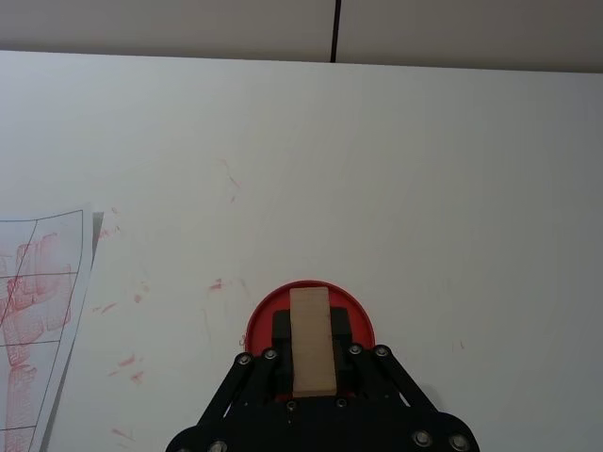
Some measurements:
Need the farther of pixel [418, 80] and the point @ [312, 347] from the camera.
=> Pixel [418, 80].
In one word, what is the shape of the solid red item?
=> Round
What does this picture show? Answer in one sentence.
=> A black gripper holds a wooden block over a round red object on a white table with red smudges, beside a sheet of paper with grid lines and red marks.
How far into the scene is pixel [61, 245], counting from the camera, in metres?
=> 0.226 meters.
